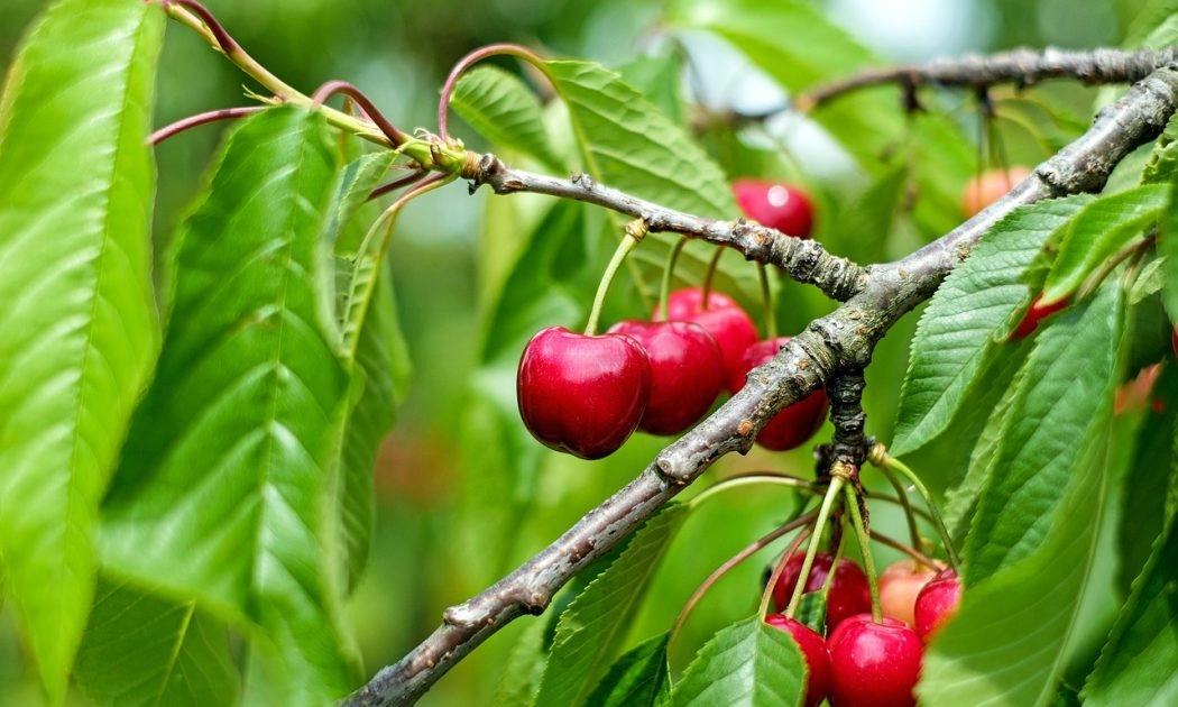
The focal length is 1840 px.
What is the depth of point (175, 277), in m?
0.306
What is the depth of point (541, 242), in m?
0.452
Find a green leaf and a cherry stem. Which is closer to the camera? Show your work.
Green leaf: at (972, 321), depth ≈ 30.4 cm
Cherry stem: at (730, 566), depth ≈ 34.3 cm
Depths: 30.4 < 34.3
Closer: green leaf
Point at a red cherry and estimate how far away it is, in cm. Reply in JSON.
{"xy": [582, 391], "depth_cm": 33.6}
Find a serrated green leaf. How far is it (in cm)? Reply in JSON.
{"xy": [1047, 433], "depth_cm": 28.6}
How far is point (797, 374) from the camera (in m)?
0.320
